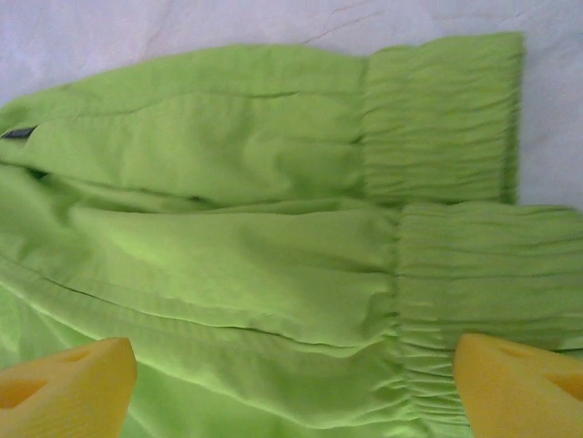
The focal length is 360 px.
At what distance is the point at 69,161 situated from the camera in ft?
0.699

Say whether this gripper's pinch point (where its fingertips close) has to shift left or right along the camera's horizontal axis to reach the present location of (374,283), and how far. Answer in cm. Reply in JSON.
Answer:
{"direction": "right", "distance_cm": 2.8}

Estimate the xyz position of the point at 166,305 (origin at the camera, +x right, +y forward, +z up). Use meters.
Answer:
(-0.055, 0.161, -0.038)

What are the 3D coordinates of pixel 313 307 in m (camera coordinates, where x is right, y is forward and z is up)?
(0.009, 0.124, -0.030)

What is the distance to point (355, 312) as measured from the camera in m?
0.119

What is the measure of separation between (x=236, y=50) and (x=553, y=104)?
5.08 inches

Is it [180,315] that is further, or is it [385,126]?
[180,315]

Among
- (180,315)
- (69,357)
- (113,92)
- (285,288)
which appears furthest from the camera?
(113,92)

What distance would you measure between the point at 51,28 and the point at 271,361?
257 mm

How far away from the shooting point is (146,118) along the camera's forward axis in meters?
0.188

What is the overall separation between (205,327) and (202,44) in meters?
0.138

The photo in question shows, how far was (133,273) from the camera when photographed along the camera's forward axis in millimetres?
174

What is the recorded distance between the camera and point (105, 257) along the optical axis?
18.6 cm

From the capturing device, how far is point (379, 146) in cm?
13.1

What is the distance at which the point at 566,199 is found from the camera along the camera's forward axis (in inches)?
4.85

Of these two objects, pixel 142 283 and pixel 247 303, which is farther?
pixel 142 283

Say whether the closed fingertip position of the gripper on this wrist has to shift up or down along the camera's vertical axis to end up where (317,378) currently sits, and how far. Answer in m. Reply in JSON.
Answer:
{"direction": "down", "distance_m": 0.021}

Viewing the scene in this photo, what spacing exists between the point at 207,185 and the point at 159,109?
1.99 inches

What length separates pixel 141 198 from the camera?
0.190 m

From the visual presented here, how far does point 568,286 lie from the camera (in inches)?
3.73

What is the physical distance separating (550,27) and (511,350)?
104 mm

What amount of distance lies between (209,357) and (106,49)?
0.629 feet

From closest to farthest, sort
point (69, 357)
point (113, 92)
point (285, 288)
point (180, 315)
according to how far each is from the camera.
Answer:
point (69, 357) < point (285, 288) < point (180, 315) < point (113, 92)

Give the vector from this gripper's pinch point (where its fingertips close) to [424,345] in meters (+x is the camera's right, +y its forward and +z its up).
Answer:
(0.039, 0.012, -0.002)

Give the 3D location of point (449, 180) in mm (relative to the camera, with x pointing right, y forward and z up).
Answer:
(56, 123, 14)

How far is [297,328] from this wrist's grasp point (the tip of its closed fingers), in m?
0.036

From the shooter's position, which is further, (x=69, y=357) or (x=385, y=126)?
(x=385, y=126)
